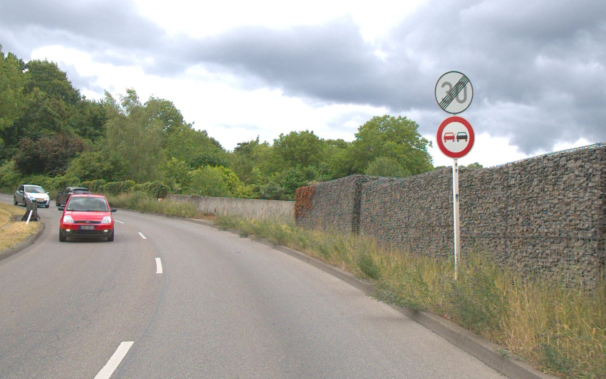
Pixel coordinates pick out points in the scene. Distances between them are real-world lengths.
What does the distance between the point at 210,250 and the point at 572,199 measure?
11.8m

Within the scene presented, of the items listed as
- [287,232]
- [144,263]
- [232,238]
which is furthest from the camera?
[232,238]

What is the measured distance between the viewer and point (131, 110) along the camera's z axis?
61.4 m

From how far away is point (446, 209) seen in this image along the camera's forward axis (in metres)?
10.8

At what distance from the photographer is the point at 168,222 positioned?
30973 mm

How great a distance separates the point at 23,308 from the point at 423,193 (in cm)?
750

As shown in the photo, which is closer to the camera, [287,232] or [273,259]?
[273,259]

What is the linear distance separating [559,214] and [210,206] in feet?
93.6

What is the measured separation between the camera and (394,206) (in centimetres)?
1367

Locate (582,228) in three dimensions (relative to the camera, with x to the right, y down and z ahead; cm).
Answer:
(325, 43, 699)

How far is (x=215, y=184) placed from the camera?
65.0 m

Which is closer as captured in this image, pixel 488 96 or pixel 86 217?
pixel 488 96

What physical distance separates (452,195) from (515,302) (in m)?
4.64

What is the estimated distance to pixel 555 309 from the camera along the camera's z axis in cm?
606

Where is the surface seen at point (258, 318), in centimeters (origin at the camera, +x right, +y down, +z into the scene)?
(-58, 161, 777)

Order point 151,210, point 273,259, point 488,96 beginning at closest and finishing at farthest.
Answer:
point 488,96 → point 273,259 → point 151,210

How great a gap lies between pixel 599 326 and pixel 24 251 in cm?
1441

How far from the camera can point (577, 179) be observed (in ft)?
23.7

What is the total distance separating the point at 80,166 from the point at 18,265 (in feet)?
156

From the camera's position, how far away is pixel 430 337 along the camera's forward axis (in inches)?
264

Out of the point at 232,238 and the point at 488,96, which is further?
the point at 232,238

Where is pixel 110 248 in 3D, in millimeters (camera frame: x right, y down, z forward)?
(-5637, 1633, 17300)

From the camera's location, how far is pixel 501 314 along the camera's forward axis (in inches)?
239
